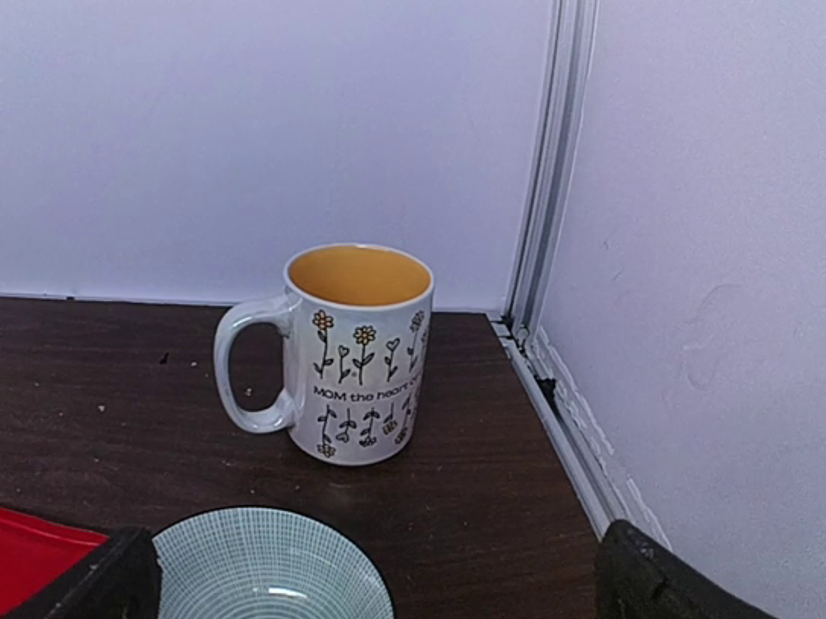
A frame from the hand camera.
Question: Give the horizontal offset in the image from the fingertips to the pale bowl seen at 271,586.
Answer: Close to 4.5 centimeters left.

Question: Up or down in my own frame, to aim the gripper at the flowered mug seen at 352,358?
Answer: Move down.

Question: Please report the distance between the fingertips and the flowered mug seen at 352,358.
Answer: 18.8 centimeters.

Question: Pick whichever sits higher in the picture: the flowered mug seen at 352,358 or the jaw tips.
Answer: The flowered mug seen at 352,358 is higher in the picture.

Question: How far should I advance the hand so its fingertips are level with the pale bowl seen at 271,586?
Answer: Estimated 7.0 centimeters.

